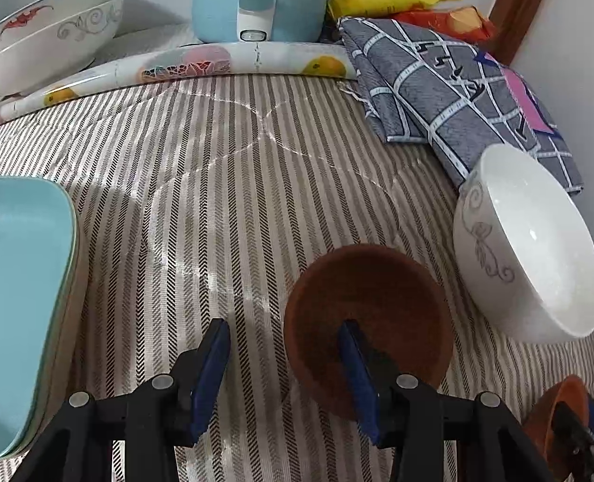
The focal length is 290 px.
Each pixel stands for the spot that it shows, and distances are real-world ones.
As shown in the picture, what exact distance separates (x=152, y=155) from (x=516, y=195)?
244 mm

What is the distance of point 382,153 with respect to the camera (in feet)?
0.658

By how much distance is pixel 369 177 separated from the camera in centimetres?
18.6

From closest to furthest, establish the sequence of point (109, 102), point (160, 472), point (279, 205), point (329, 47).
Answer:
point (160, 472), point (279, 205), point (109, 102), point (329, 47)

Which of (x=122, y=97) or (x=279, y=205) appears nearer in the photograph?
(x=279, y=205)

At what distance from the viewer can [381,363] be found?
84 millimetres

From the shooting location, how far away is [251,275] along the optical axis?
13.8 cm

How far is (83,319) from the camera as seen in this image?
11.1 centimetres

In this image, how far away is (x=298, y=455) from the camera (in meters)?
0.099

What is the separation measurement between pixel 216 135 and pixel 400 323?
161 mm

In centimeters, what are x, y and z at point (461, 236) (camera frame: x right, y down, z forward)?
(8.6, -0.3, 13.5)

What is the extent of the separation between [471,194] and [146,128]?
0.693 ft

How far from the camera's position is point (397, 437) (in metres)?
0.061

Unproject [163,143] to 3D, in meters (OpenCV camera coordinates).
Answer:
(-0.089, -0.067, 0.175)

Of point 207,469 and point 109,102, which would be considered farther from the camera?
point 109,102

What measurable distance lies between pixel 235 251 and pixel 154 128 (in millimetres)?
118

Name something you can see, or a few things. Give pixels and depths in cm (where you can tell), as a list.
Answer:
- folded checked cloth [455, 80]: 20.9 cm
- large white bowl [526, 246]: 15.6 cm
- fruit-print mat [147, 71]: 19.2 cm
- small brown bowl [365, 317]

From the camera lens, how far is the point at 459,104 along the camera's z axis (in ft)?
0.511
